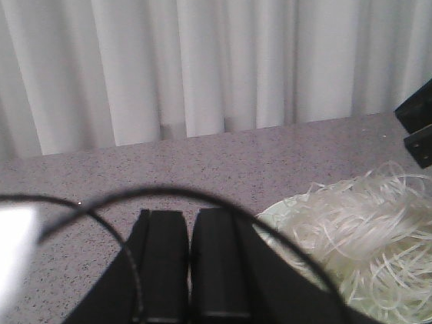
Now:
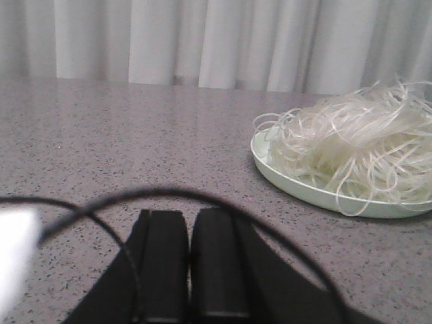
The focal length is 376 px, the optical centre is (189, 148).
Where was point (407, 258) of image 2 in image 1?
out of view
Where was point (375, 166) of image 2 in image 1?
[378, 278]
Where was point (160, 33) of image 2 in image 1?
[138, 92]
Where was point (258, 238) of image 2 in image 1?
on the gripper
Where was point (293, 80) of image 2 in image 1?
[282, 111]
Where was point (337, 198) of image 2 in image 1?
hidden
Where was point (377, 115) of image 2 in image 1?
[374, 224]
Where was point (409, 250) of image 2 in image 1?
out of view
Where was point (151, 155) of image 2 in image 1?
hidden
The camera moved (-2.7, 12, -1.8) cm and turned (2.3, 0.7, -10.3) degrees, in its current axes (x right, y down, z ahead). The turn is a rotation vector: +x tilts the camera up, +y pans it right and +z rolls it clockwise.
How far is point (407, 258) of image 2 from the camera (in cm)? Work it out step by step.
In image 1: out of view, so can't triangulate
Estimated depth ≈ 26.1 cm
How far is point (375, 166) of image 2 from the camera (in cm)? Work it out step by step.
In image 1: (378, 278)
Lens distortion: small
Corrected for the turn = (378, 278) rotated by (-2.3, -0.7, 10.3) degrees = (348, 326)
Shift in y = 326 − 166 = 160 px
Pixels from centre = 326 − 148 = 178 px
Depth = (focal length × move down − pixels from centre × move ahead) / shift = (376 × 12 − 178 × (-1.8)) / 160 = (4512 − (-320.4)) / 160 = 4832.4 / 160 = 30.2 cm
